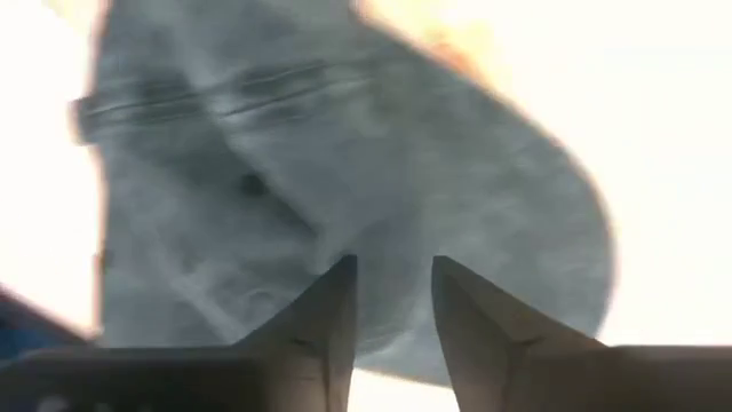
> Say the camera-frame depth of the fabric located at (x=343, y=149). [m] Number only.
0.154
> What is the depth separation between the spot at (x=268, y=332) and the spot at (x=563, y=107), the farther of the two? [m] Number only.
0.089
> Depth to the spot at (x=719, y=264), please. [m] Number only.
0.184
